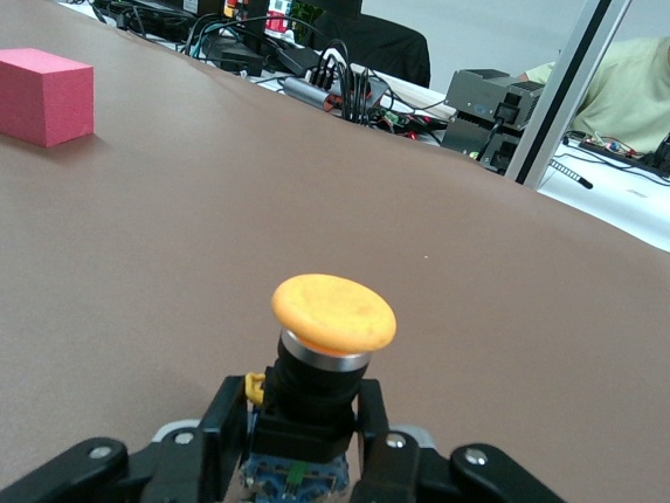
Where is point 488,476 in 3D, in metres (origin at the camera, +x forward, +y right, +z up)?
(0.102, 0.034, -0.051)

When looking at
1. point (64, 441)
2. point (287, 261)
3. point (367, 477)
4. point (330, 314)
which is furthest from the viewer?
point (287, 261)

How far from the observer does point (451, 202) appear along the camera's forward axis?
48.6cm

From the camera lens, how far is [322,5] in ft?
2.892

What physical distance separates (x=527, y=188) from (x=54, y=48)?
2.246ft

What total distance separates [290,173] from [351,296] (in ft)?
1.072

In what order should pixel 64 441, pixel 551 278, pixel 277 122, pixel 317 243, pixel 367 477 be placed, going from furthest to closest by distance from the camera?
pixel 277 122 → pixel 551 278 → pixel 317 243 → pixel 64 441 → pixel 367 477

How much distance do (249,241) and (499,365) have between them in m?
0.180

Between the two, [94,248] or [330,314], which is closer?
[330,314]

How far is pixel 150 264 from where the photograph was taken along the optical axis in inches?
10.50

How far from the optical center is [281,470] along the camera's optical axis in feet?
0.454

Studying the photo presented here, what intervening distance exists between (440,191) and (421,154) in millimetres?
123

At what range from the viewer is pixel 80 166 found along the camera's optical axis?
0.351 m

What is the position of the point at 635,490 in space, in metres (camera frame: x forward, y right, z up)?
(0.210, 0.139, -0.110)

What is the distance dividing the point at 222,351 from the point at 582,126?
1683 mm

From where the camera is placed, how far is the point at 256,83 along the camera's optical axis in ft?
2.595

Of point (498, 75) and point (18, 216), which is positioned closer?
point (18, 216)

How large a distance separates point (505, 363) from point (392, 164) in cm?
33.1

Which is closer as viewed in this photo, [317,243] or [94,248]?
[94,248]

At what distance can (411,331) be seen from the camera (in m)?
0.273

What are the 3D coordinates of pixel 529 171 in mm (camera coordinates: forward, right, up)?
(539, 230, 95)

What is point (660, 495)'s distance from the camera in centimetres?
21.1

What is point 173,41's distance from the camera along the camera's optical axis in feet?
3.281
